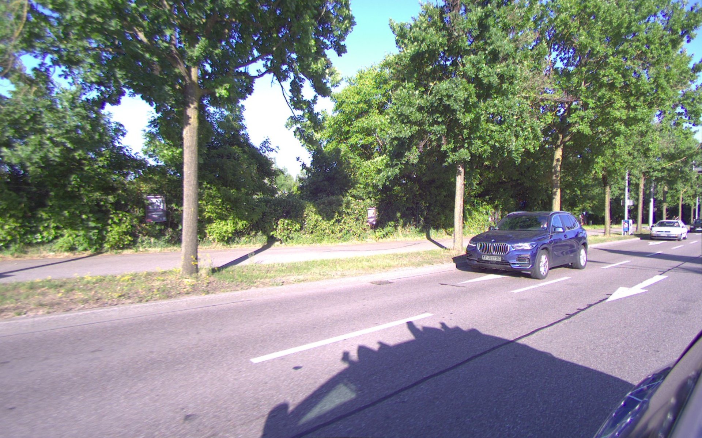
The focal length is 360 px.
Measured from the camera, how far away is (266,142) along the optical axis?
1546cm

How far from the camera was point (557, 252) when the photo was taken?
9.72m

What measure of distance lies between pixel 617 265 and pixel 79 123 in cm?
1504

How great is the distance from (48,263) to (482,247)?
10.9 meters

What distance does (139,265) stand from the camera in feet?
29.8

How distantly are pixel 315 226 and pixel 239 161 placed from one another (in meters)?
4.27

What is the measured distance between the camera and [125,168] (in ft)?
37.1

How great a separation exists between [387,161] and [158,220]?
8.40 metres

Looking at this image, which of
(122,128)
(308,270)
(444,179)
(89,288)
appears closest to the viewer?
(89,288)

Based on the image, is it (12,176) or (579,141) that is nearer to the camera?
(12,176)

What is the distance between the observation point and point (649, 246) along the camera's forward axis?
18.5 meters

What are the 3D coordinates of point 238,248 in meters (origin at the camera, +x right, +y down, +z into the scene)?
(-3.76, 1.13, 12.62)

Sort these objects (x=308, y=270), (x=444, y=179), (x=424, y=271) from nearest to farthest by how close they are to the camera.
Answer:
1. (x=308, y=270)
2. (x=424, y=271)
3. (x=444, y=179)

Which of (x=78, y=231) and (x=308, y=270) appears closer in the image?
(x=308, y=270)

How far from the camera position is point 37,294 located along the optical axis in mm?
6085

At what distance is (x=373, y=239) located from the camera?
17761 mm

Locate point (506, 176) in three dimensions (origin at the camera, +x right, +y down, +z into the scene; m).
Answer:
(12.12, -2.80, 27.53)

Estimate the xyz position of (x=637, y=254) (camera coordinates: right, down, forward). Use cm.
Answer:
(1198, 156, 1494)

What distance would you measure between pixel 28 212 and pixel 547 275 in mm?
13863

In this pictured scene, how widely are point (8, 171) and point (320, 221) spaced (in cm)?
1030

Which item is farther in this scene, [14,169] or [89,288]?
[14,169]

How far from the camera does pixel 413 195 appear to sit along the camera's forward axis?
65.6ft

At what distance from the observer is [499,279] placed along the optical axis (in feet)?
29.0
